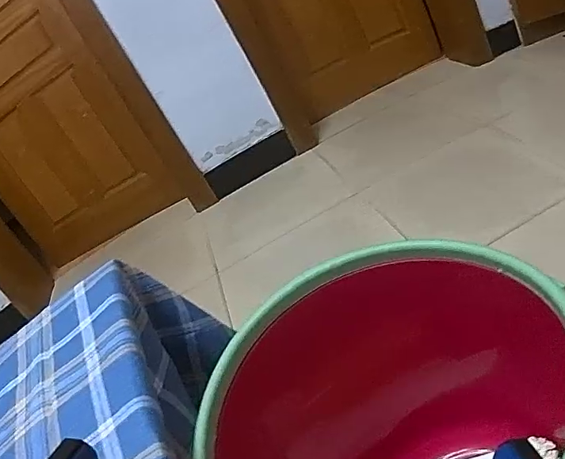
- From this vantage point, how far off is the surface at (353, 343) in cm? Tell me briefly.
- That's 36.5 centimetres.
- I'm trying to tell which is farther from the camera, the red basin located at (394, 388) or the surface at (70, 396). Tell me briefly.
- The red basin located at (394, 388) is deeper.
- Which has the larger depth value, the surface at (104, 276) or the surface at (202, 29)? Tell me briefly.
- It would be the surface at (202, 29).
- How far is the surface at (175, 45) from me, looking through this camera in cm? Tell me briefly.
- It's roughly 161.7 centimetres from the lens.
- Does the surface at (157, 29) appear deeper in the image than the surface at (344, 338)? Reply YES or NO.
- YES
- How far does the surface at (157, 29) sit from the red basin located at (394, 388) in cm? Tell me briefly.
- The distance is about 154.8 centimetres.
